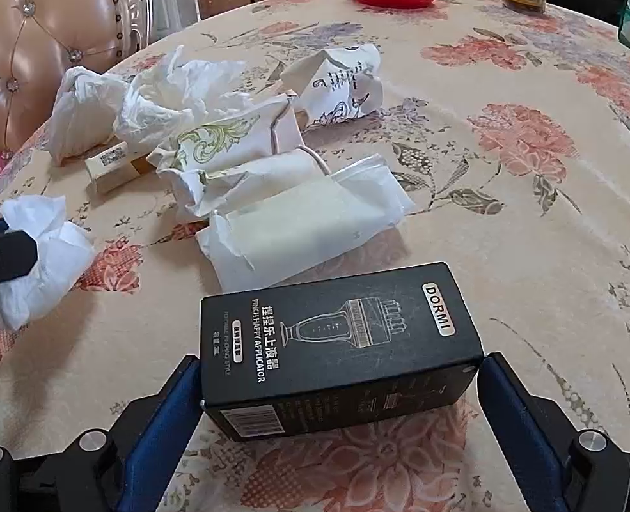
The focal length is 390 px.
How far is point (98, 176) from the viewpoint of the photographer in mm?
222

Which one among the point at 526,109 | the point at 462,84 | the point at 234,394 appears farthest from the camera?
the point at 462,84

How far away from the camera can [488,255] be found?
0.182 meters

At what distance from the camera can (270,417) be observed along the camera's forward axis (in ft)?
0.364

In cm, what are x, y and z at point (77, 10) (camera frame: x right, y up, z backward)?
(-38.5, 38.5, -44.9)

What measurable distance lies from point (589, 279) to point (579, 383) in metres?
0.063

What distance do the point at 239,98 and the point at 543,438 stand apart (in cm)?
23.4

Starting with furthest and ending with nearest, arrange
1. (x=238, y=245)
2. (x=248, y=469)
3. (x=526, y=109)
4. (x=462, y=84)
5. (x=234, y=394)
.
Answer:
(x=462, y=84)
(x=526, y=109)
(x=238, y=245)
(x=248, y=469)
(x=234, y=394)

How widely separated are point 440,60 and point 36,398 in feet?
1.410

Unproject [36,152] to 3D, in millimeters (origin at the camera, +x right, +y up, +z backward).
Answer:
(-265, 97, -295)

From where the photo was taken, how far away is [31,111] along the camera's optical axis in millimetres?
497

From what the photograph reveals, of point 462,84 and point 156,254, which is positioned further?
point 462,84

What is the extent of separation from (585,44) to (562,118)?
0.356 metres

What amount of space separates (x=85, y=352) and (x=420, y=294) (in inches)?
5.85

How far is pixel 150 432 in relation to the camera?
3.18 inches

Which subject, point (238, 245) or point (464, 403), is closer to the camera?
point (464, 403)

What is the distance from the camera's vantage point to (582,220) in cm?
19.4

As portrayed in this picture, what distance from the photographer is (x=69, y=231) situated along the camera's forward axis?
6.03 inches

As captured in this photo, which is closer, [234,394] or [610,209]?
[234,394]

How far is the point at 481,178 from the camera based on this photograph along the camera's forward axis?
0.222 metres

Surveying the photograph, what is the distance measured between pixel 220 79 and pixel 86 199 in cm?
12.0

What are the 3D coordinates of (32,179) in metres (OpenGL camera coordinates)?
(-0.236, 0.063, -0.263)

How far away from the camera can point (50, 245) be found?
0.464 ft
